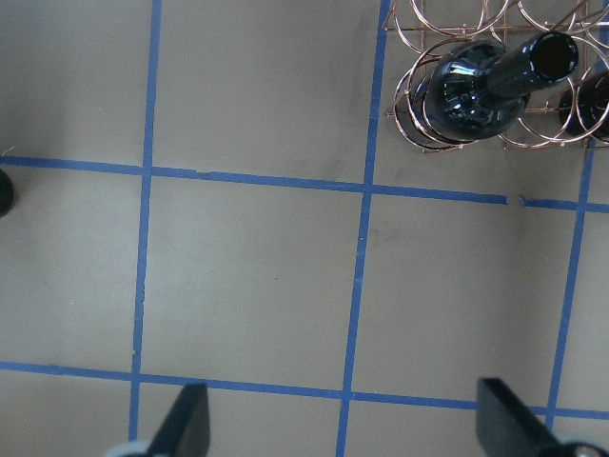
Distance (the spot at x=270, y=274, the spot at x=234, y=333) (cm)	8.1
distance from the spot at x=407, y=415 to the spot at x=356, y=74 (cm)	39.3
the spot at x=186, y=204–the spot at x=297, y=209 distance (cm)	12.5
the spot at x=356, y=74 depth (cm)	47.6
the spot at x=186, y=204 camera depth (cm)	49.2
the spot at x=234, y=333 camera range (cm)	50.7
